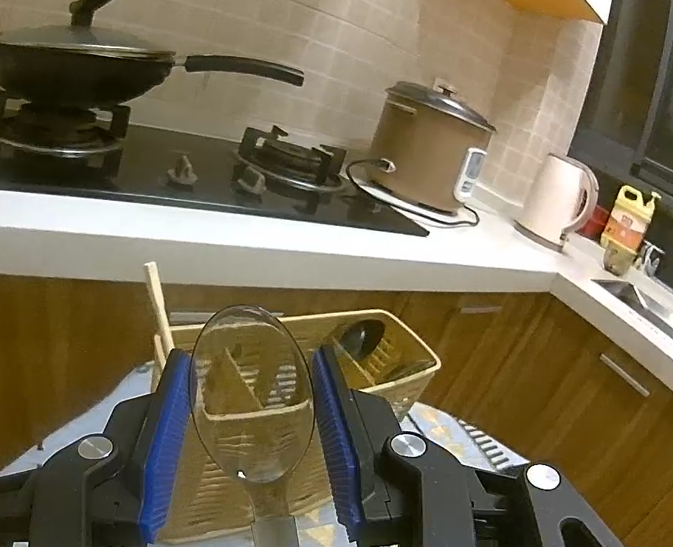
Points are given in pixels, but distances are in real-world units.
distance from the point at (545, 16) to the point at (401, 27) is roughly 55.9 centimeters
From the point at (164, 9) to the point at (360, 108) it is 56.8 centimeters.
From where the picture was taken, the point at (538, 255) is about 99.4 centimeters away.
The distance between the lens and the point at (164, 9) is 77.2 centimeters.
Of the pair the point at (545, 16) and the point at (195, 449), the one farther out is the point at (545, 16).
Taking depth into account, the point at (195, 449) and the point at (538, 255) are 96.4 centimeters apart.
